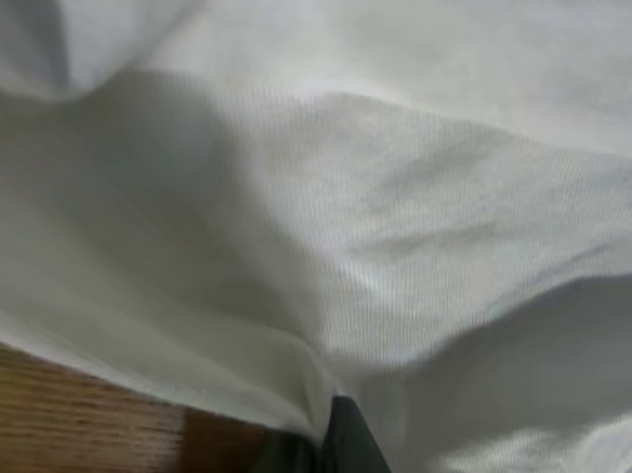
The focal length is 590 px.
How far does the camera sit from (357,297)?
0.309ft

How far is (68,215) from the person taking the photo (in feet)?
0.256

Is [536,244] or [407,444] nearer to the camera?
[536,244]

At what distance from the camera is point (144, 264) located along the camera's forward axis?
86mm

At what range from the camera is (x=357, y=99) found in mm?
77

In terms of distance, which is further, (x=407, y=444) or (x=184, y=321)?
(x=407, y=444)

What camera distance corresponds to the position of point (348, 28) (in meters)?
0.070

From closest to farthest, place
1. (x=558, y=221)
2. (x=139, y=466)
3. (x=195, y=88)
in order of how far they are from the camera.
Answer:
(x=195, y=88), (x=558, y=221), (x=139, y=466)

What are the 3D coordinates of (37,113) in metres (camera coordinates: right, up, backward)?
(-0.033, 0.015, -0.070)

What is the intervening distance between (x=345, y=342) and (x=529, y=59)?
5.3cm

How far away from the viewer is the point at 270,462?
2.84 inches

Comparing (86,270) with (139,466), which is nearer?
(86,270)

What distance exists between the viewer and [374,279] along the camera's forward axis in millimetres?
93

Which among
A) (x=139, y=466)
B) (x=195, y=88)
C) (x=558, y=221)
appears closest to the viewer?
(x=195, y=88)

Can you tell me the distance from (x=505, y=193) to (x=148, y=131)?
0.170ft

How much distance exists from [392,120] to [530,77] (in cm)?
1.9

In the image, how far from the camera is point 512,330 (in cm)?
11.0

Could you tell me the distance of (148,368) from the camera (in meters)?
0.091

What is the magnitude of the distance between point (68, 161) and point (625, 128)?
0.251 ft

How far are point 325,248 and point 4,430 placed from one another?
6.3 cm

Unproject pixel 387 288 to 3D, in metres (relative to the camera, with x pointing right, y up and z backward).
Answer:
(0.011, -0.008, -0.095)

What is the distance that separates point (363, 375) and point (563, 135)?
53 millimetres

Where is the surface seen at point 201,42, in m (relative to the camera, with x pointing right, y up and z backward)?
(-0.013, 0.022, -0.068)
